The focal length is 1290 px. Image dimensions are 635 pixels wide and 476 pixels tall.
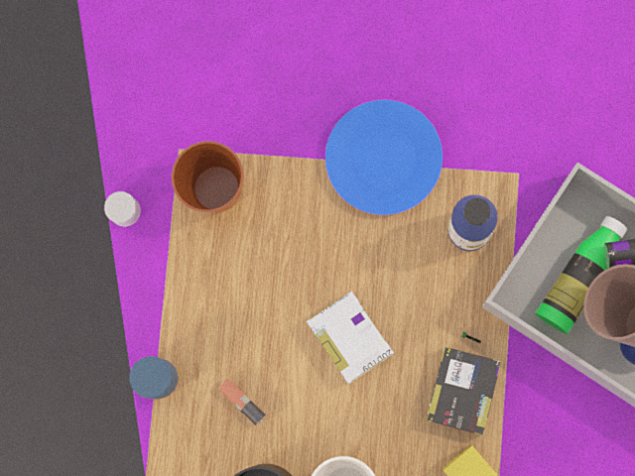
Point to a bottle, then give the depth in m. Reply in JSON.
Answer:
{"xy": [578, 278], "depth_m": 1.549}

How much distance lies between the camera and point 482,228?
4.879 ft

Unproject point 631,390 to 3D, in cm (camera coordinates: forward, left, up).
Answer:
(157.2, -38.2, -18.5)

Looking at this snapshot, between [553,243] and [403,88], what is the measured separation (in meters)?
0.272

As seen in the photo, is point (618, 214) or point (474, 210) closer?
point (474, 210)

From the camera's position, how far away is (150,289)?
1.627 m

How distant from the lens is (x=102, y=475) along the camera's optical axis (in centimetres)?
241.5

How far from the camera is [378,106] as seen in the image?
1628 mm

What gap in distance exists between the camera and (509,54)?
164.1cm

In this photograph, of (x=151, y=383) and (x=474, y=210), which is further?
(x=151, y=383)

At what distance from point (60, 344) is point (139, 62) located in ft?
3.054

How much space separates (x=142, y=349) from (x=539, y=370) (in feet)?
1.616

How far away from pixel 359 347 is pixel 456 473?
0.622ft

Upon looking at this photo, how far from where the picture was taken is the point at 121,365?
2.441 meters

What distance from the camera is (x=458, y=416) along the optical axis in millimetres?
1555

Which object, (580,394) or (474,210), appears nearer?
(474,210)

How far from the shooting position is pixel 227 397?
5.211 feet

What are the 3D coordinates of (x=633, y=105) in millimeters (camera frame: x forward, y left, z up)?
(1623, -397, 166)
